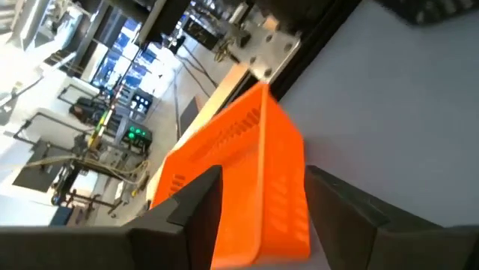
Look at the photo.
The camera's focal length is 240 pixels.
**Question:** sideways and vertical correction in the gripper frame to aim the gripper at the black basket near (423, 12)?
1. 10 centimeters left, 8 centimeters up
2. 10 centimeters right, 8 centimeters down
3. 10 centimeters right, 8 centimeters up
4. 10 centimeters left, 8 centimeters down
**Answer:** 3

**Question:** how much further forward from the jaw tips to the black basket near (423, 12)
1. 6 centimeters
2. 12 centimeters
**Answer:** 1

